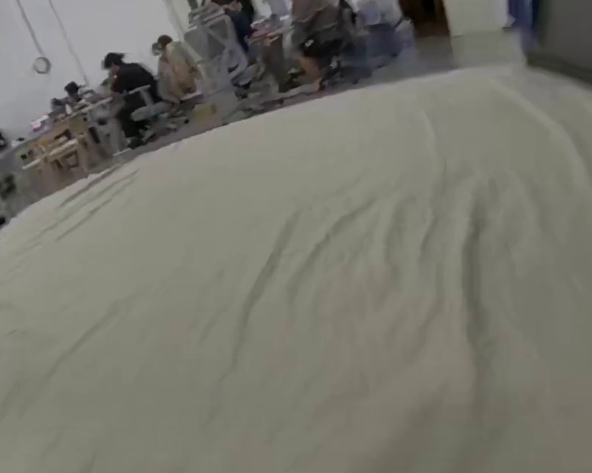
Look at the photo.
Question: Which is nearest the camera out of pixel <171, 57> and pixel <546, 20>? Reply in plain English.
Answer: Pixel <546, 20> is the nearer one.

Question: Camera-to-pixel <355, 368> range? Reply in plain English.
Answer: Roughly 1.0 ft from the viewpoint.

Question: the depth at pixel <401, 35>? Reply in plain English.
Answer: 17.9 ft from the camera.

Question: Find the depth of pixel <54, 91>. Reply in plain English.
Answer: 22.6 ft or so.

Question: Between pixel <298, 188> and pixel <285, 53>, which is nearer the lens? Reply in plain English.
Answer: Pixel <298, 188> is nearer.

Question: For the log: distance between pixel <298, 188> and pixel <546, 20>? Reply in plain English.
Answer: Somewhere around 2.8 ft.

